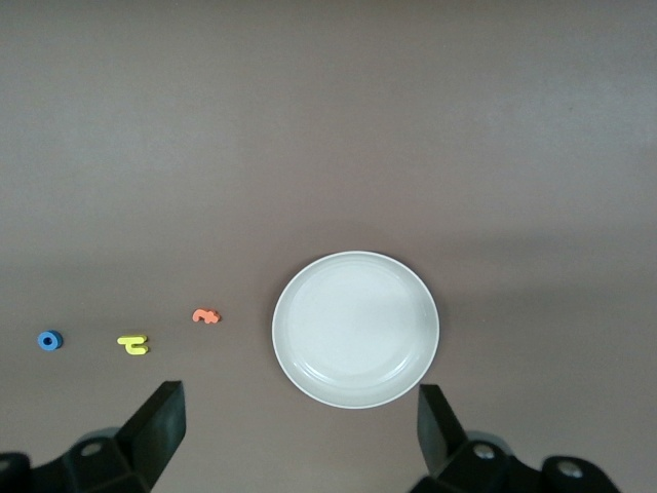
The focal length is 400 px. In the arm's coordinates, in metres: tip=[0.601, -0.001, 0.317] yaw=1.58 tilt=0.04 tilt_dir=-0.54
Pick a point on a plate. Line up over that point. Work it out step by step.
Plate: pixel (356, 326)
Where the gripper would land: (324, 260)
Offset right in the image ≈ 0.039 m
Offset up in the image ≈ -0.085 m
Image right, in the arm's axes = (cos(yaw), sin(yaw)) = (cos(1.58), sin(1.58)) = (-0.009, 1.000)
Image up, in the arm's axes = (-sin(yaw), cos(yaw)) = (-1.000, -0.009)
Move = offset right * image right + offset up * image up = 0.039 * (-0.009, 1.000) + (-0.085) * (-1.000, -0.009) = (0.085, 0.040) m
Target = tip + move = (0.601, -0.001) + (0.085, 0.040) = (0.686, 0.039) m
Length of the move = sqrt(0.085^2 + 0.040^2) = 0.094 m
Lined up before moving (within 0.02 m)? 0.094 >= 0.02, so no
